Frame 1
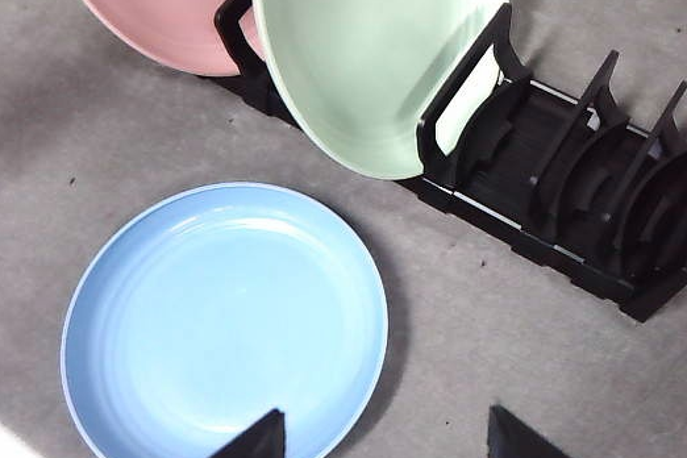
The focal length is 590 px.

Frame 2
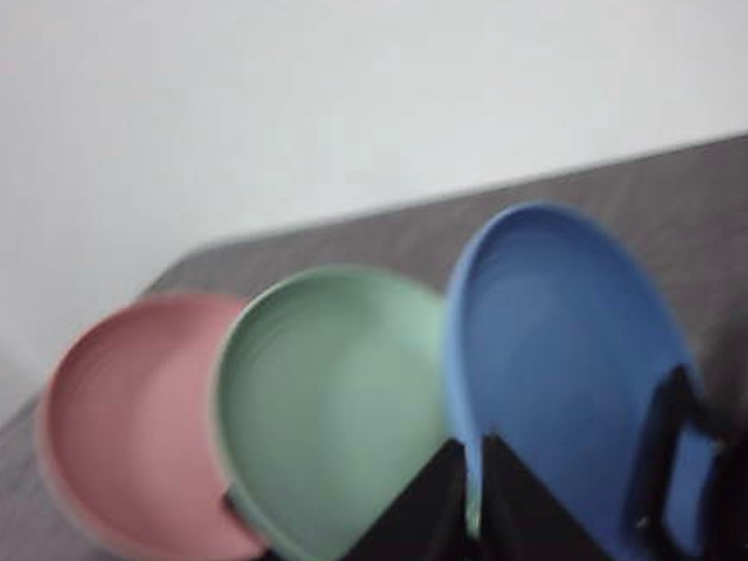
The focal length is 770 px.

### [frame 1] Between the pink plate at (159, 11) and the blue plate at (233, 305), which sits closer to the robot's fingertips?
The blue plate

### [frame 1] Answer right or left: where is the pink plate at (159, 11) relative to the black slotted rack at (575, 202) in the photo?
Left

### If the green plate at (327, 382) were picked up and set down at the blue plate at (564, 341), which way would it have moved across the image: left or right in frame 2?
Right

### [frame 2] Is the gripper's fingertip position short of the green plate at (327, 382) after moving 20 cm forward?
Yes

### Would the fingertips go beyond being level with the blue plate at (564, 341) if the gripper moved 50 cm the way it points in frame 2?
Yes

